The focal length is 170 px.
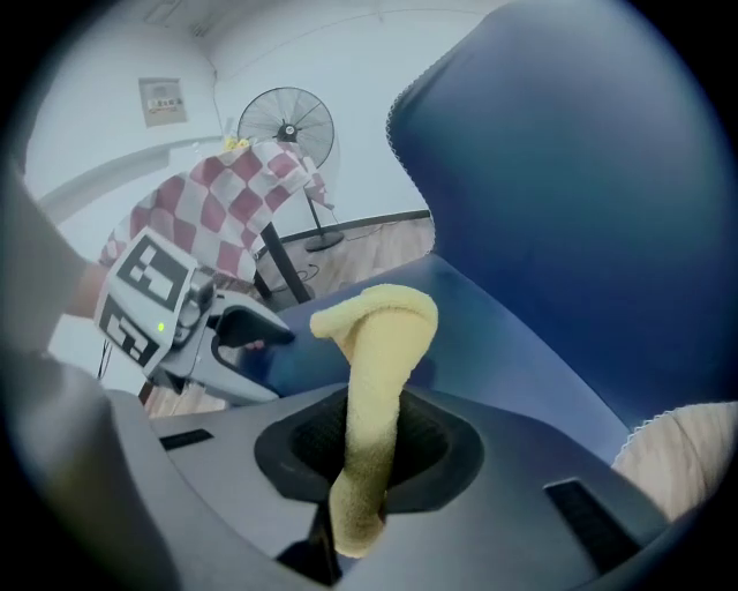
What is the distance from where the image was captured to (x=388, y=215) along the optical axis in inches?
70.48

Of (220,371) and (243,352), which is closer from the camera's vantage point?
(220,371)

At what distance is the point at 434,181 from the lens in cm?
21.5

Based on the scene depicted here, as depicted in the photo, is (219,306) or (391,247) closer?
(219,306)

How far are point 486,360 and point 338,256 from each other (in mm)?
1394

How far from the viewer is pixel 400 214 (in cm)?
176.7

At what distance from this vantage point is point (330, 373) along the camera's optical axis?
0.597 ft

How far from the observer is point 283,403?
6.8cm

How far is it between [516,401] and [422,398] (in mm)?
121

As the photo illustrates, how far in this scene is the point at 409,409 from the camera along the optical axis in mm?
75

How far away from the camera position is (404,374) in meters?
0.089

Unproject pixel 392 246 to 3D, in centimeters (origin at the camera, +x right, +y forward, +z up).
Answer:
(15.2, 137.5, 39.0)

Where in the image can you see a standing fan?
(285,132)

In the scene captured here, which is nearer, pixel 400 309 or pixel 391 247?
pixel 400 309

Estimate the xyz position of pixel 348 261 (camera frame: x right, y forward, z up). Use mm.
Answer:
(-194, 1332, 259)

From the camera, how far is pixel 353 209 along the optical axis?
70.43 inches

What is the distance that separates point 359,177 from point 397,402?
6.334 ft

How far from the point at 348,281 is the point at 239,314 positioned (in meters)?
0.961
